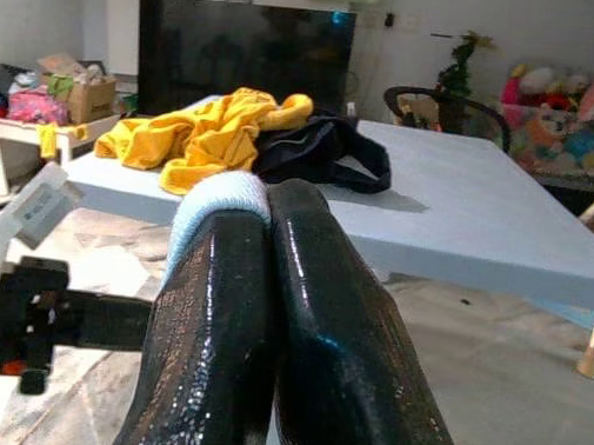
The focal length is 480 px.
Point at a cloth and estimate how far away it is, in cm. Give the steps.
Location: (204, 141)
Edge pixels: (123, 164), (310, 115)
Span in pixels = √((310 − 123)² + (164 − 115)²) = 193 px
True span ≈ 32.9 cm
Depth = focal length × true span ÷ span in pixels = 480 × 32.9 ÷ 193 = 81.8 cm
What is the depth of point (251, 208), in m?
0.08
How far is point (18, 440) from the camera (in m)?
1.06
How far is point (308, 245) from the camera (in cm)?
7.0
